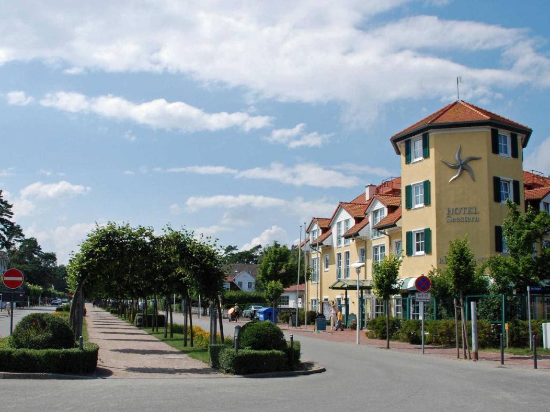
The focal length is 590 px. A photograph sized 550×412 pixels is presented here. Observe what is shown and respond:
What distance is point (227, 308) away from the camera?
6979 cm

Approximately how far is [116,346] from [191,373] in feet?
31.4

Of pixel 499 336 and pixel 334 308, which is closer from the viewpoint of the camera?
pixel 499 336

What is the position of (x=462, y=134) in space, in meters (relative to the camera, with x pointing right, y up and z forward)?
(11.03, 4.18, 34.60)

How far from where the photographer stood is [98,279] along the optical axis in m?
18.8

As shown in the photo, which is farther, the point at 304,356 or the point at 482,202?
the point at 482,202

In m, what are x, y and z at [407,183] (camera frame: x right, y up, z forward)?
(8.31, 1.41, 36.96)

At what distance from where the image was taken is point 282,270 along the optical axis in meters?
65.1

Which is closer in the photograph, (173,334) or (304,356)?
(304,356)

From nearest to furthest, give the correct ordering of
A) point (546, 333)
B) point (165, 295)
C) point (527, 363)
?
point (527, 363)
point (546, 333)
point (165, 295)

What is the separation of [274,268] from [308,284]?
30.5ft

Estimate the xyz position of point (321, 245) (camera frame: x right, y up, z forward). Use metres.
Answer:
(4.07, -3.41, 51.41)

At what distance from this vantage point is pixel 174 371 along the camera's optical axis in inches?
650

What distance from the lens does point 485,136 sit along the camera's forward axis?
3435 centimetres

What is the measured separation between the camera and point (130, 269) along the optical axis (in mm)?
19597

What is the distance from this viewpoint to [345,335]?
3656 cm

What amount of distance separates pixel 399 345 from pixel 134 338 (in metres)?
13.3

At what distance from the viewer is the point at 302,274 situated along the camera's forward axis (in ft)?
216

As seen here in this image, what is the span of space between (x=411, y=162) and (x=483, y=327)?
548 inches

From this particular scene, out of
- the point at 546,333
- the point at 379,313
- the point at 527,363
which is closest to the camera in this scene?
the point at 527,363

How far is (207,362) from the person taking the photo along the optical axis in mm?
18434

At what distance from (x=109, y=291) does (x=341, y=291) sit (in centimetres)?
1824

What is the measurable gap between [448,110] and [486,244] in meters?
8.89
